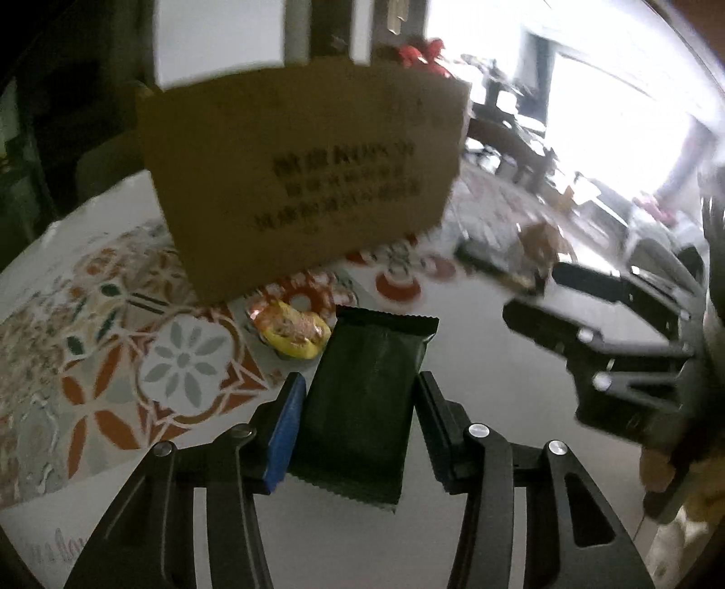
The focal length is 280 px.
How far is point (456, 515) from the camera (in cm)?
10.5
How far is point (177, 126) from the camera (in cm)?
9.0
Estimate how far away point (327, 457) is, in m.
0.095
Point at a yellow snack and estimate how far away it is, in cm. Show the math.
Location: (295, 334)
Edge pixels: (282, 353), (297, 310)
Size in pixels = √((297 - 282)² + (353 - 310)²) = 46 px
Physical size ≈ 2.6 cm
Depth = focal length × physical size / size in pixels = 280 × 2.6 / 46 = 15.8 cm
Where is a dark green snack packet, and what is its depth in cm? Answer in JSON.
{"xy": [351, 446], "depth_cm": 9.6}
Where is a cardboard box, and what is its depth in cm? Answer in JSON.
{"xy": [283, 170], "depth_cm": 14.2}
